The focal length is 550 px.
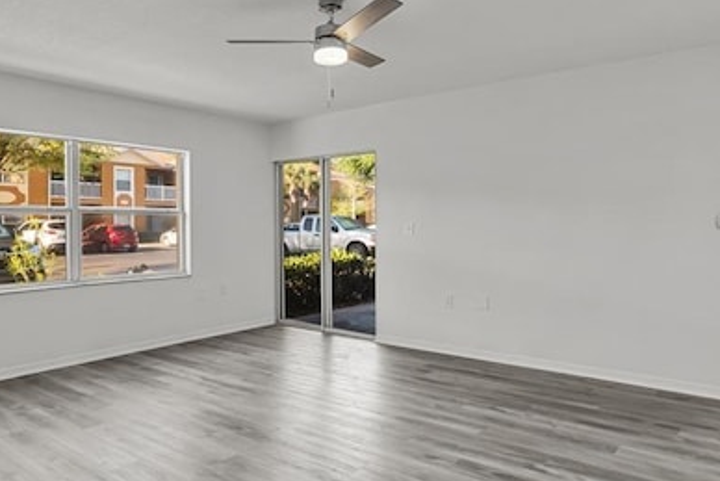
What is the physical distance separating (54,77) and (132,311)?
2.36 m

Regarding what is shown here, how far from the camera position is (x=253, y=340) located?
5960mm

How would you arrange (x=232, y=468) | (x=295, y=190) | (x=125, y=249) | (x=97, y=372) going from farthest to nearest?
(x=295, y=190), (x=125, y=249), (x=97, y=372), (x=232, y=468)

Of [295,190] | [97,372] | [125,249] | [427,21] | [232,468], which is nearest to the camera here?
[232,468]

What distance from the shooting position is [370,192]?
6.19m

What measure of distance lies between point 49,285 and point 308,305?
10.6ft

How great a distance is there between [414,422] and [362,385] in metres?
0.85

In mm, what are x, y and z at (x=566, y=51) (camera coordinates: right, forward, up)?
(1521, 4392, 1434)

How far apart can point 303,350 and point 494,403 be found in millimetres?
2123

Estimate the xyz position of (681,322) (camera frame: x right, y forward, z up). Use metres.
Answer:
(2.38, 4.59, -0.61)

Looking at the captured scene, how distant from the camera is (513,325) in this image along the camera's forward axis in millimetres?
5291

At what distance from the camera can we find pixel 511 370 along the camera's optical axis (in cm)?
508

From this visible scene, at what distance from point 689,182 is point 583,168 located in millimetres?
730

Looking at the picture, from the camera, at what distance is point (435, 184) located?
5677mm

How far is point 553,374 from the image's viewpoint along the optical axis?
16.4 feet

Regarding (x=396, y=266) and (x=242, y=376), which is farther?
(x=396, y=266)

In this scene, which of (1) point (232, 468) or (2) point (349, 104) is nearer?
(1) point (232, 468)

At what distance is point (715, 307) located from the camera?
448cm

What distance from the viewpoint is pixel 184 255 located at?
5.94 meters

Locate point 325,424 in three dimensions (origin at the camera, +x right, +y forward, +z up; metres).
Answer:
(-0.24, 3.55, -1.18)

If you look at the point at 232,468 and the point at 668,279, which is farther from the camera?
the point at 668,279

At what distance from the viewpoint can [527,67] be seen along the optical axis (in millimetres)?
4822

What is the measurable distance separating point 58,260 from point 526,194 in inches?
171
